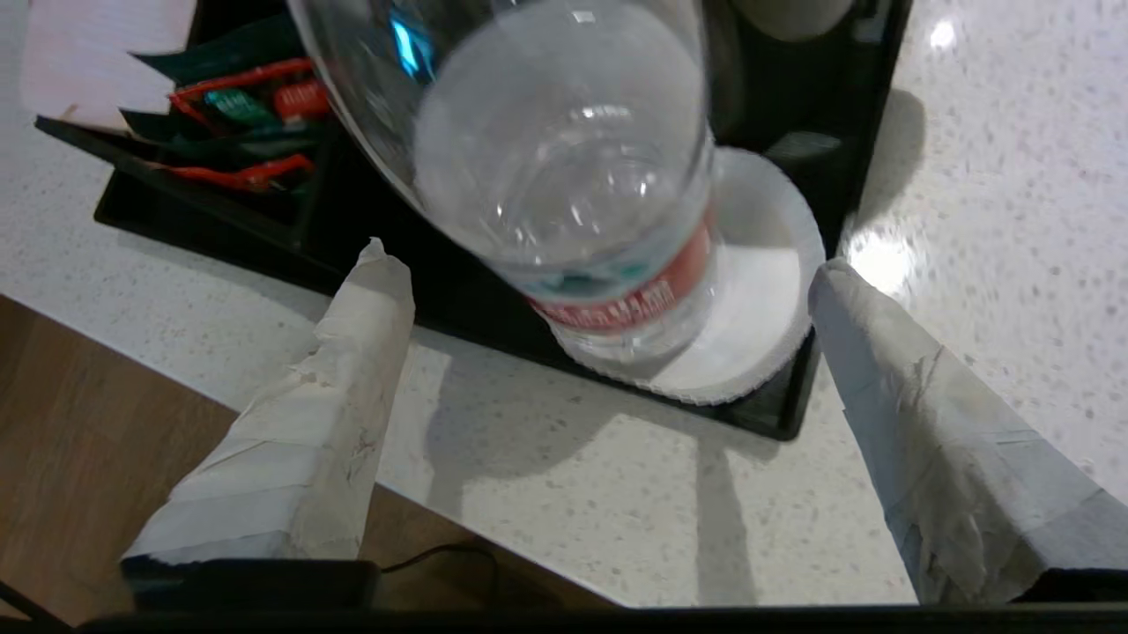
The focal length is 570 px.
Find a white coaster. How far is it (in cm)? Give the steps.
Position in the image: (769, 254)
Opposite edges: (660, 393), (798, 189)
Size in pixels = √((798 − 660)² + (393 − 189)²) = 246 px
Physical size ≈ 8.9 cm
Distance = focal length × physical size / size in pixels = 570 × 8.9 / 246 = 20.6 cm
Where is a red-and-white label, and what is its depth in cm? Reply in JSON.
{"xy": [612, 315], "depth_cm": 14.2}
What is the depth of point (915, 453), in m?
0.081
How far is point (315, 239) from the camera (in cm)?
20.4
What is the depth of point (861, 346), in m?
0.097
